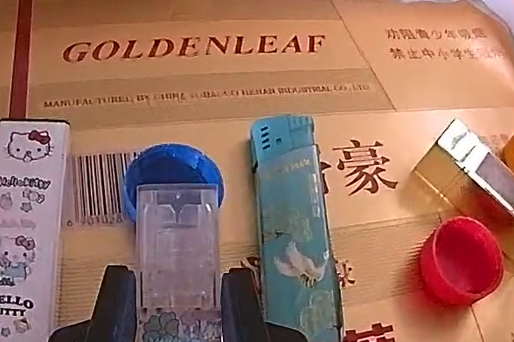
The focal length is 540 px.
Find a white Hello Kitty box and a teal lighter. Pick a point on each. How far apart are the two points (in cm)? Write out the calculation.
White Hello Kitty box: pixel (19, 236), depth ≈ 15.0 cm
Teal lighter: pixel (302, 295), depth ≈ 14.8 cm
Offset in the image plane ≈ 8.3 cm
Depth offset = 15.0 - 14.8 = 0.2 cm
Distance = √(offset in the image plane² + depth offset²) = √(8.3² + 0.2²) = 8.3 cm
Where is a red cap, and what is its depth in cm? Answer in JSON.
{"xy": [461, 260], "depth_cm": 16.8}
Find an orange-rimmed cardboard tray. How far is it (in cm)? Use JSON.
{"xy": [296, 27], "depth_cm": 24.0}
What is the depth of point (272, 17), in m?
0.243
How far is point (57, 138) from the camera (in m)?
0.171
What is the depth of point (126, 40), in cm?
22.3
